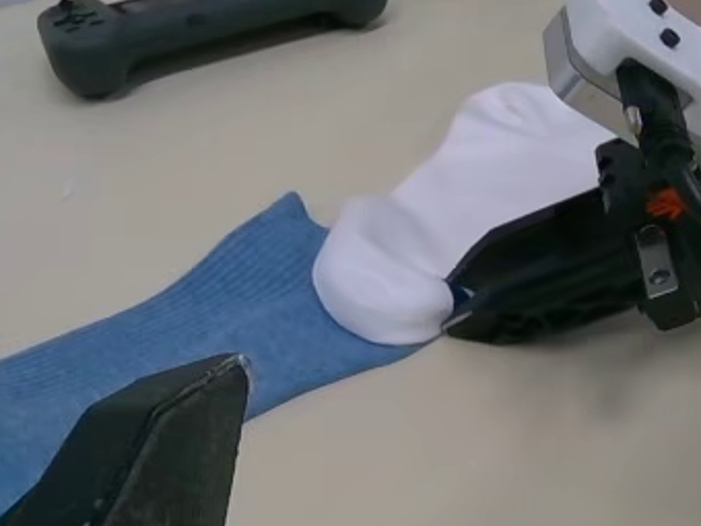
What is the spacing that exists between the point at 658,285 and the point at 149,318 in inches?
6.98

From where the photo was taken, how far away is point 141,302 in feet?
1.026

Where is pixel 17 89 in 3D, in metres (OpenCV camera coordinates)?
(-0.193, -0.101, 0.509)

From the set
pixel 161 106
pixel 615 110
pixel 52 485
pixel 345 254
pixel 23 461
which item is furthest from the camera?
pixel 161 106

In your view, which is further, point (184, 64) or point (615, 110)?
point (184, 64)

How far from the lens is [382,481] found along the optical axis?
0.242 meters

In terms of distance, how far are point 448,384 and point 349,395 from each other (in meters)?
0.033

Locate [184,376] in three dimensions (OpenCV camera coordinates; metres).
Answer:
(-0.018, 0.012, 0.090)

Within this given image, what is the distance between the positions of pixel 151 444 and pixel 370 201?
10.65 inches

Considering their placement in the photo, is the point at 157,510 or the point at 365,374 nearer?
the point at 157,510

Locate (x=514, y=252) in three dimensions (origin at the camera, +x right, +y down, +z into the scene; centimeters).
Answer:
(5.6, -0.4, 27.8)

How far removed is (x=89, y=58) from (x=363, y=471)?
31.4 cm

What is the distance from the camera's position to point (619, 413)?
0.250m

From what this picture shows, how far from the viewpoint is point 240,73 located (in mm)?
500

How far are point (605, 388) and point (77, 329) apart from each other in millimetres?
187

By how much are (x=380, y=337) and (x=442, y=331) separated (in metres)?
0.023

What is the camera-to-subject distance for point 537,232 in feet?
0.899

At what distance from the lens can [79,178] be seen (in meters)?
0.411

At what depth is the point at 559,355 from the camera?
275mm

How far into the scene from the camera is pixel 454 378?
0.273m

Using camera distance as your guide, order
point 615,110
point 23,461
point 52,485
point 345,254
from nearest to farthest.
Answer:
point 52,485 → point 615,110 → point 23,461 → point 345,254

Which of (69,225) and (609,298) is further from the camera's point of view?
(69,225)

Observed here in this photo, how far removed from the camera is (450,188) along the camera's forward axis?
0.360m
